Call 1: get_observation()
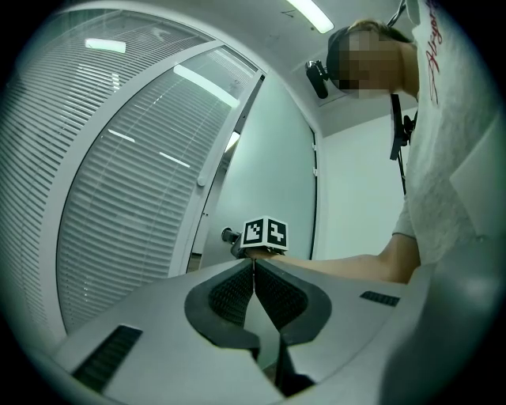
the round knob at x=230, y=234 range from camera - 32.8cm
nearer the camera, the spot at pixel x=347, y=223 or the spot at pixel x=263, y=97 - the spot at pixel x=263, y=97
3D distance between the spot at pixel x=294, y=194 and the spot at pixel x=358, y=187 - 74.8cm
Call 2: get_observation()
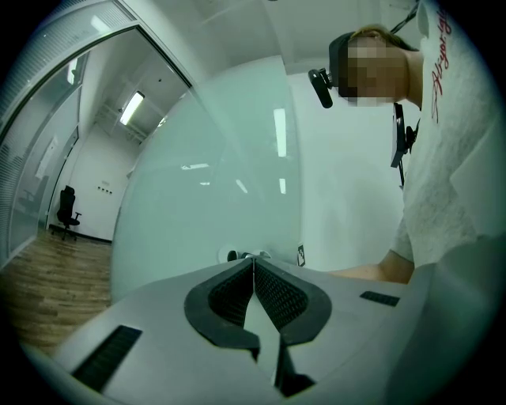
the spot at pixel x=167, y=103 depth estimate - 64.2cm
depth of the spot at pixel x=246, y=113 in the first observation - 57.5cm
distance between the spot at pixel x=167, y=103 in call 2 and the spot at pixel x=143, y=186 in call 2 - 67.8cm
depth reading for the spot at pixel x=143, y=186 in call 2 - 54.1cm
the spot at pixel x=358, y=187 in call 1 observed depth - 91.2cm
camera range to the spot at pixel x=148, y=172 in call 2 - 55.6cm
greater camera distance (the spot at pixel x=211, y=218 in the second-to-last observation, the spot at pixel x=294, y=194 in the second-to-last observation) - the spot at pixel x=294, y=194 in the second-to-last observation
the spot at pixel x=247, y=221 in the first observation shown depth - 28.0cm
